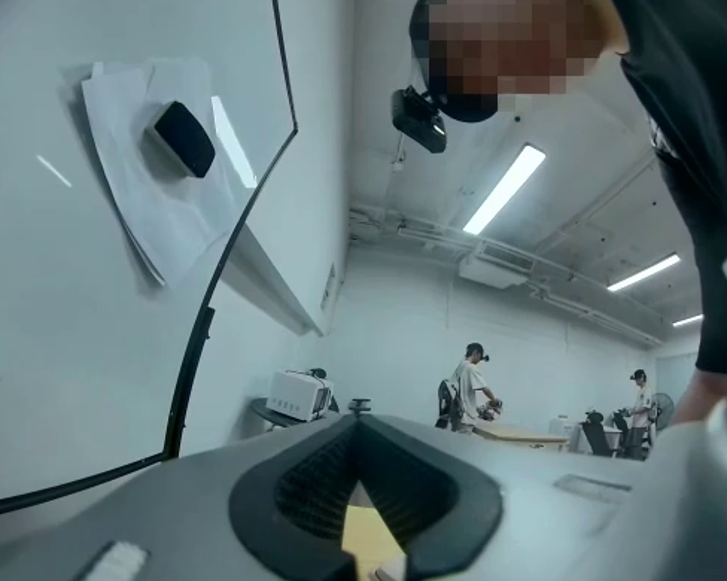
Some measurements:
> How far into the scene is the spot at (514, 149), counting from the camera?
I'd estimate 1.94 m.
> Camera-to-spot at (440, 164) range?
About 2.33 m.
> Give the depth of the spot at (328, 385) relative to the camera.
Close to 1.51 m.
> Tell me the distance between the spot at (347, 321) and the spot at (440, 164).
I'd say 2.36 m.
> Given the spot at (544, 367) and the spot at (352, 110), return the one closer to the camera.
The spot at (352, 110) is in front.
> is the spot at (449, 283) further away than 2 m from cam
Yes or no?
Yes
